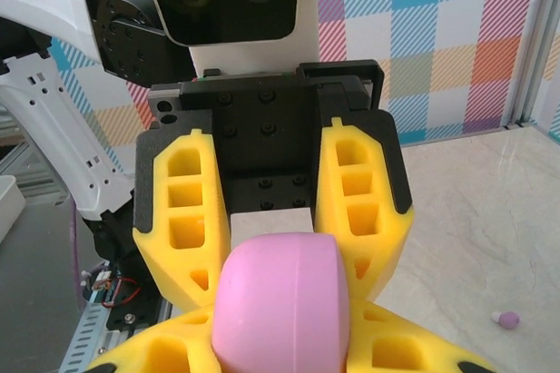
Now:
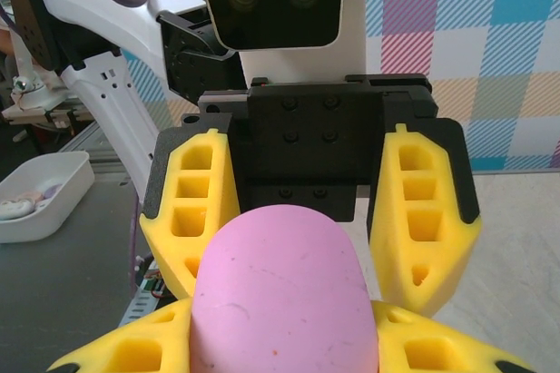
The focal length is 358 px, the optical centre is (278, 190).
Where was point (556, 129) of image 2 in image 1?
[462, 99]
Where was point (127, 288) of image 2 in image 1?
[75, 304]
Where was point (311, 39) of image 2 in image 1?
moved
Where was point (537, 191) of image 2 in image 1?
[453, 155]
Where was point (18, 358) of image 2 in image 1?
out of view
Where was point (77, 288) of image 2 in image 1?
[19, 315]
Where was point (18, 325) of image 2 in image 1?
out of view
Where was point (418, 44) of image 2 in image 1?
[332, 32]
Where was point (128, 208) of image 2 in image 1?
[67, 226]
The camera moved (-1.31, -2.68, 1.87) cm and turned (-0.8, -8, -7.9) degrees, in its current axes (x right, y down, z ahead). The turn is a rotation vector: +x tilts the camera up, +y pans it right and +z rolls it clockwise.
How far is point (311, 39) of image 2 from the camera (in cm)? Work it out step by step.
Same point in image 1: it moved, so can't triangulate
Depth by eye ~ 11.7 cm
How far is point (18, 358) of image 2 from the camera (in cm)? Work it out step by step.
Same point in image 1: out of view, so can't triangulate
Depth by eye ~ 47.7 cm
